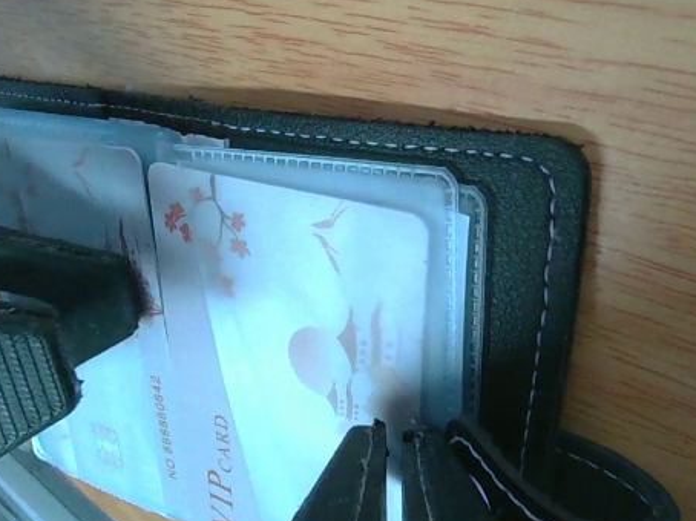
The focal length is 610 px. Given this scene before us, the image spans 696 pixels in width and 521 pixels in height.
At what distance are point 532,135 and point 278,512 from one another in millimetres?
88

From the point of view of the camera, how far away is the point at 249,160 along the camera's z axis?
3.73 inches

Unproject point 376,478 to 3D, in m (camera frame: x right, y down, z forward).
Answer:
(0.004, 0.028, 0.078)

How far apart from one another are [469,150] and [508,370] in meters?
0.030

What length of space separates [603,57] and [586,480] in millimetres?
55

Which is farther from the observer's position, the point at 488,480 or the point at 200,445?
the point at 200,445

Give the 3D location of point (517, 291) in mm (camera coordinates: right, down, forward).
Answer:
(22, 4, 77)

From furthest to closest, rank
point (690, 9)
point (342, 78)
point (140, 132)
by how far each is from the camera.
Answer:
point (140, 132) → point (342, 78) → point (690, 9)

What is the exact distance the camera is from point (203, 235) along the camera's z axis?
10.5 centimetres

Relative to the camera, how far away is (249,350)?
0.355 ft

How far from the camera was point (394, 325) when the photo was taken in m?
0.088

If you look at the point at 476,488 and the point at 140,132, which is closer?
the point at 476,488

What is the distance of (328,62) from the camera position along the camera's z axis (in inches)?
3.54

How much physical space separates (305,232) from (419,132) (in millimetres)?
23

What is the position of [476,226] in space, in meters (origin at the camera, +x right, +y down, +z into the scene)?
(0.016, -0.004, 0.077)

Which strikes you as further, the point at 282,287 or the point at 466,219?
the point at 282,287

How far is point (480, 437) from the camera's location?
82 mm

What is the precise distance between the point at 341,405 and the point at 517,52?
0.060 metres

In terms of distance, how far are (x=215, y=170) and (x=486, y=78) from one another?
0.047m

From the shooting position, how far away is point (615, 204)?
0.070 meters

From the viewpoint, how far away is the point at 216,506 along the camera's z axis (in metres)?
0.131

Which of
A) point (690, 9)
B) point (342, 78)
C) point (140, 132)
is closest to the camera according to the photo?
point (690, 9)

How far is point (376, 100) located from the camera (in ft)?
0.285
